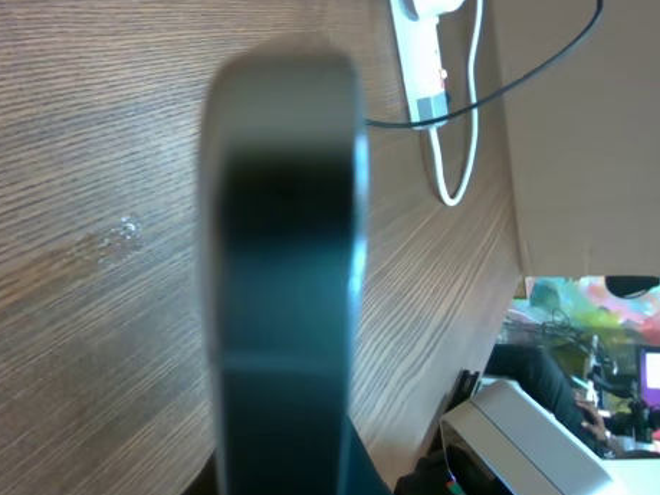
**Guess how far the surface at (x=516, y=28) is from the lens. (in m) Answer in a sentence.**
The camera sees the surface at (x=516, y=28) at a depth of 0.735 m.

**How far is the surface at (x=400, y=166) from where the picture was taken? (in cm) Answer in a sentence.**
Measured from the camera, the surface at (x=400, y=166) is 44.3 cm away.

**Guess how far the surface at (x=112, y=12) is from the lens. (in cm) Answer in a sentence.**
The distance from the camera to the surface at (x=112, y=12) is 19.6 cm.

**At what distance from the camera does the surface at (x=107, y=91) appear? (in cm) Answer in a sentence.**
Measured from the camera, the surface at (x=107, y=91) is 19.3 cm away.

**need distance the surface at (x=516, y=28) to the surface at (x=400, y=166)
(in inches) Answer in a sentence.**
distance from the surface at (x=516, y=28) to the surface at (x=400, y=166) is roughly 17.7 in

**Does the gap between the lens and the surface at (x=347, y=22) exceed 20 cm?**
Yes.

